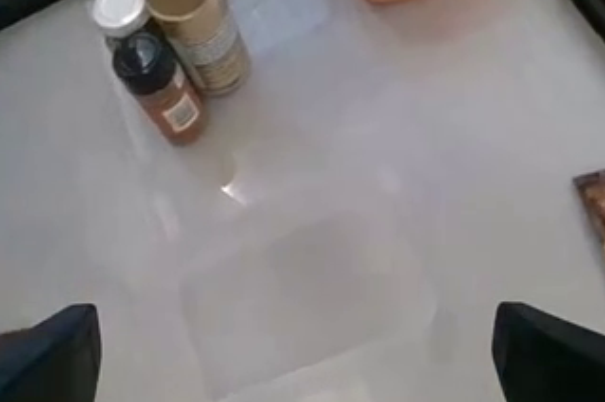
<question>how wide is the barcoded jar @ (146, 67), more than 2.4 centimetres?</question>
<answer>Yes.</answer>
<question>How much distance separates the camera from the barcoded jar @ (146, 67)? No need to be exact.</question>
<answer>46 centimetres.</answer>
